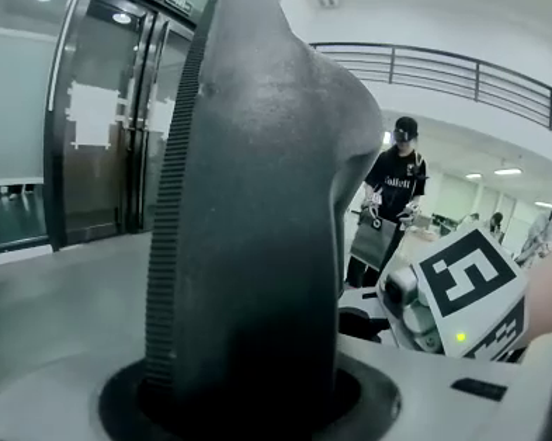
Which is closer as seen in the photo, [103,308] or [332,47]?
[103,308]

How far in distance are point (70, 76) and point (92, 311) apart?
6.389ft

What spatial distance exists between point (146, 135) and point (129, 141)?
204 millimetres

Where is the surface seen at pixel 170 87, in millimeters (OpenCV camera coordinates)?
(-1171, -1548, 2014)

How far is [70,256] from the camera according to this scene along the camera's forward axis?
1395 mm

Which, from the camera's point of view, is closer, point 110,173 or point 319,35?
point 110,173

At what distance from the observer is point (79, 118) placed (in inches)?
51.58

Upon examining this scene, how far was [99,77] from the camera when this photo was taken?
1.328 metres

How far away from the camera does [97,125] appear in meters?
1.491

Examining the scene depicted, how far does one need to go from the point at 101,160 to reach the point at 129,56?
1.113m

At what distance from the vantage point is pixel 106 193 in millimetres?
1775

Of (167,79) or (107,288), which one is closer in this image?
(107,288)

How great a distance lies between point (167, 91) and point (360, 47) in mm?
3793

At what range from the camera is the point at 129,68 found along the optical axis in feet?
5.066

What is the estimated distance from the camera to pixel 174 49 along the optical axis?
1861 millimetres

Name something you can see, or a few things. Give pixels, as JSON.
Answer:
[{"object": "dark grey nozzle", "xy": [259, 170]}]

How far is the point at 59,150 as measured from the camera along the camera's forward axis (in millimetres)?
1239

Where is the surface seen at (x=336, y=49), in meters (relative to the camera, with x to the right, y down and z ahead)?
(1.336, -3.468, 3.646)
